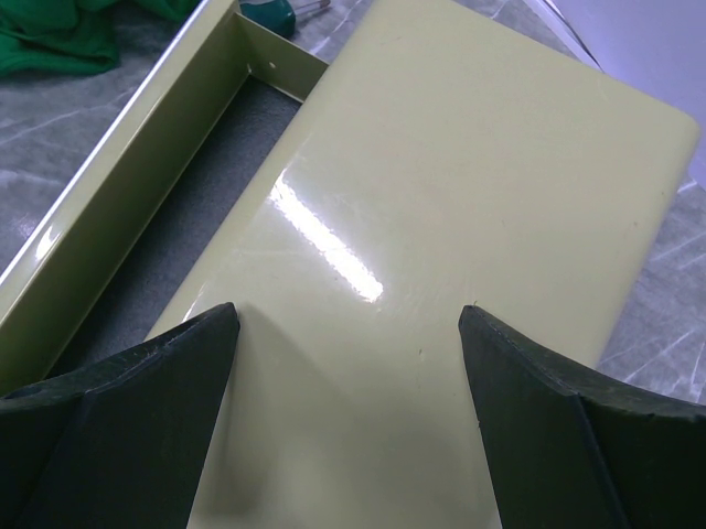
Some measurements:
gap fingertips the green cloth near (55, 35):
0.344 m
